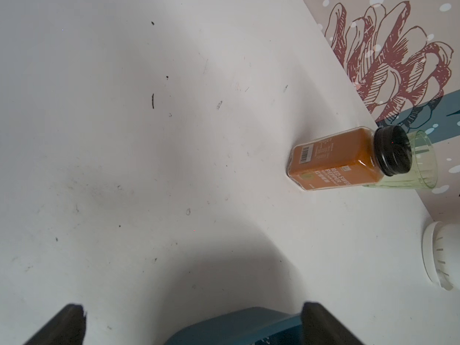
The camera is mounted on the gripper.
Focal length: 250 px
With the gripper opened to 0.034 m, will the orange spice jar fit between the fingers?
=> No.
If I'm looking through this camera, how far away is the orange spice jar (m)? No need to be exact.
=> About 0.24 m.
